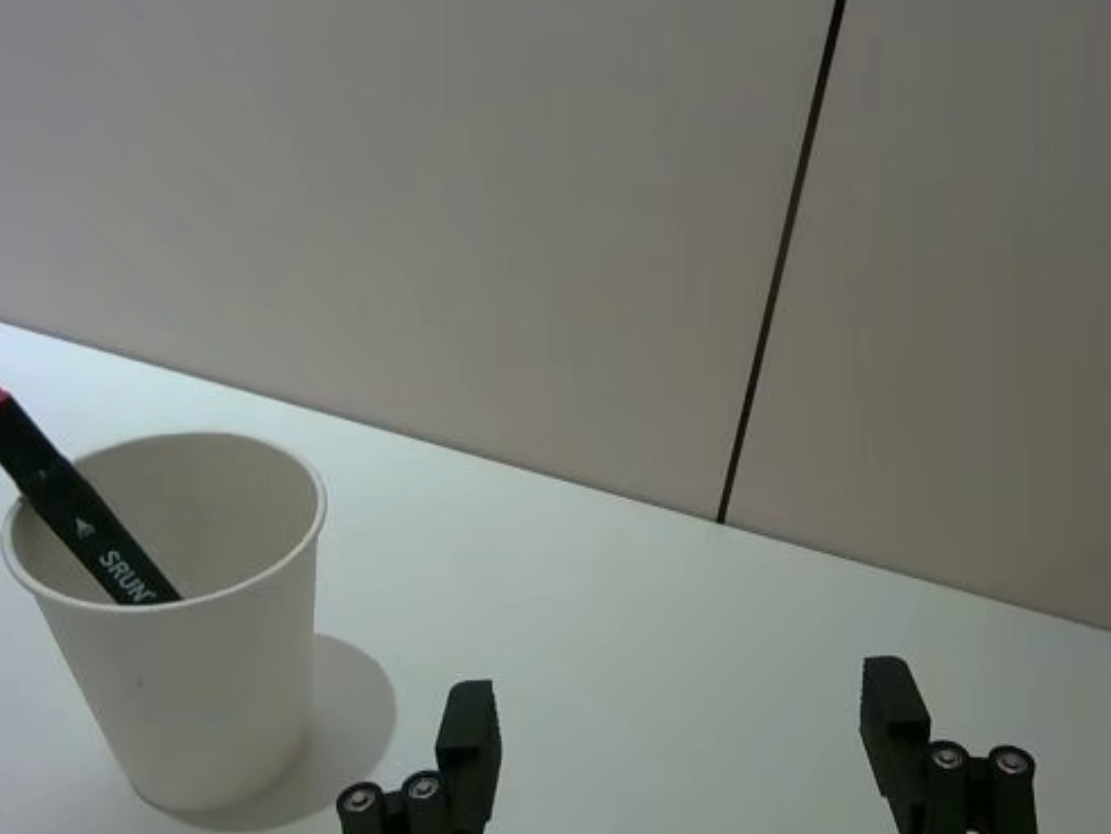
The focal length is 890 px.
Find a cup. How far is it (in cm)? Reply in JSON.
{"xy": [170, 613], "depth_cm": 24.3}
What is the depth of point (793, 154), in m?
0.384
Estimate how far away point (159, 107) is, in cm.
45.0
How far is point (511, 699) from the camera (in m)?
0.384
